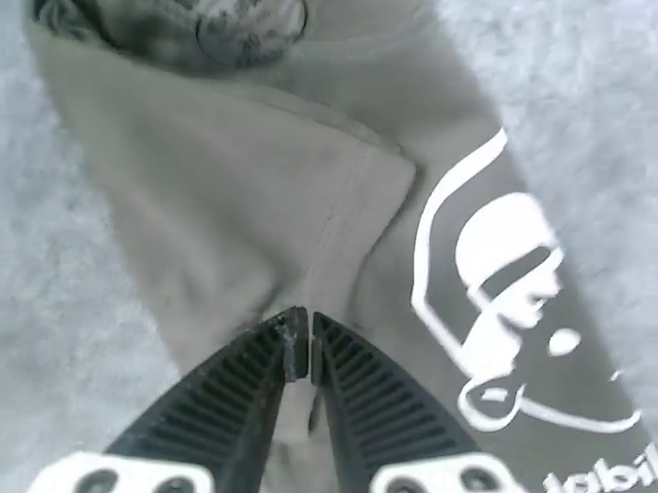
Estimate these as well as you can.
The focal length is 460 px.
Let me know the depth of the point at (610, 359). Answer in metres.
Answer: about 0.185 metres
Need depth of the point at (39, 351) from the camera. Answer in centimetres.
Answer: about 17.6 centimetres
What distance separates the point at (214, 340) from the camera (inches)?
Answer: about 6.5 inches
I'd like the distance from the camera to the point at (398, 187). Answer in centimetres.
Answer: about 14.9 centimetres
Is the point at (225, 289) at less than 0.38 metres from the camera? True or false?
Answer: true
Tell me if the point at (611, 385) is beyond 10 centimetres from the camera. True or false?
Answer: true
